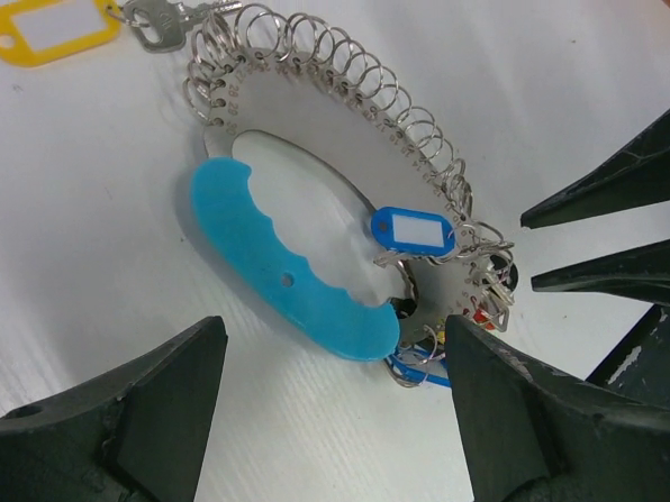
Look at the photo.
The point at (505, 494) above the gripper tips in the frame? no
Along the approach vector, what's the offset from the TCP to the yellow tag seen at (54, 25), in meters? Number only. 0.103
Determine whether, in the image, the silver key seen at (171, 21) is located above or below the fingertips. above
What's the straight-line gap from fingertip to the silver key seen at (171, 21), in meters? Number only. 0.153
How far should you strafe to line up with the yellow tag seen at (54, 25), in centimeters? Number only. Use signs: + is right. -10.9
